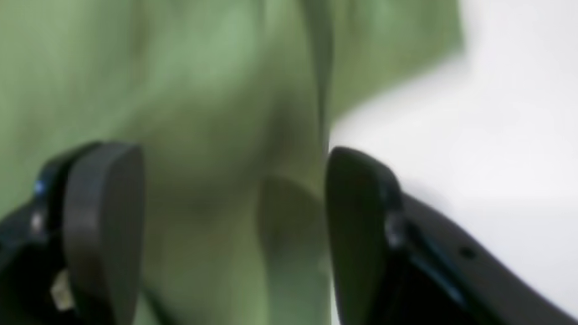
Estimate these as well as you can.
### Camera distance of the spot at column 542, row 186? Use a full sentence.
Measured from the camera, the spot at column 542, row 186 is 18.2 centimeters away.

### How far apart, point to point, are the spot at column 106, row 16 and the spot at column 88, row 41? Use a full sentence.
The Euclidean distance from the spot at column 106, row 16 to the spot at column 88, row 41 measures 1.5 centimeters.

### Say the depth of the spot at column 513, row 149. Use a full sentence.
The spot at column 513, row 149 has a depth from the camera of 18.3 centimeters.

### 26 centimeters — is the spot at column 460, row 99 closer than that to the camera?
Yep.

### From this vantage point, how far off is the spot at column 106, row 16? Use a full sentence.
In this image, the depth of the spot at column 106, row 16 is roughly 20.9 centimeters.

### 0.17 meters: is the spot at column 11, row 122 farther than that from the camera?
Yep.

